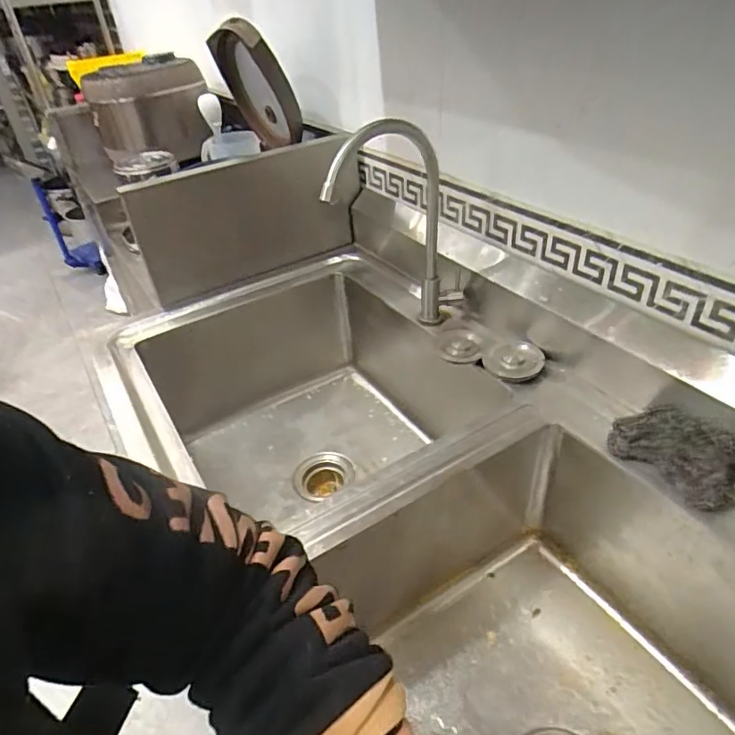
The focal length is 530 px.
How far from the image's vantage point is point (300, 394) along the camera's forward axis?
1130mm

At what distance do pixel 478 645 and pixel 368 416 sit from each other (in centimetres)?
47.2

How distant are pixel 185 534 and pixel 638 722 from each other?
0.63 meters

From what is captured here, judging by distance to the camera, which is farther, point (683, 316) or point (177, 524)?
point (683, 316)

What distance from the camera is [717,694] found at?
628mm

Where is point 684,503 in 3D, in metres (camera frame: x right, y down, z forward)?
(0.337, 0.145, 0.568)

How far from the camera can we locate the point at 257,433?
1062 millimetres

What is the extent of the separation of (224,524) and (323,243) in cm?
90.4

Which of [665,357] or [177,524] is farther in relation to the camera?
[665,357]

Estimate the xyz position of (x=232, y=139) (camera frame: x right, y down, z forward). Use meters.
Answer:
(-0.336, -0.567, 1.330)

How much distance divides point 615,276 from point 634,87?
215 mm

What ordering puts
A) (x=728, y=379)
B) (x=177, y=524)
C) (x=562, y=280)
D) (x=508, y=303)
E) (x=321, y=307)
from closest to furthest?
(x=177, y=524)
(x=728, y=379)
(x=562, y=280)
(x=508, y=303)
(x=321, y=307)

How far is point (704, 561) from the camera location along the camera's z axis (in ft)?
1.85

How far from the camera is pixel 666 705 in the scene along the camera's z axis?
63.1 cm

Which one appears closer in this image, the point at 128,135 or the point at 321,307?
the point at 321,307

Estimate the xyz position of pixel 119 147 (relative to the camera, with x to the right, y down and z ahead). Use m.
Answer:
(-0.660, -0.587, 1.427)

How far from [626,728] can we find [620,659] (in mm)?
76

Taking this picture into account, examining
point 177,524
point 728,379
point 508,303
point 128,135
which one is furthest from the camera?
point 128,135

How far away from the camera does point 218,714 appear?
28.5 cm

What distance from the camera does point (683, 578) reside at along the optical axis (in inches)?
23.74

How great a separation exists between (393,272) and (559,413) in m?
0.46

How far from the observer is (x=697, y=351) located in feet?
2.02

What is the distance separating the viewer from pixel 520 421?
67.4 cm
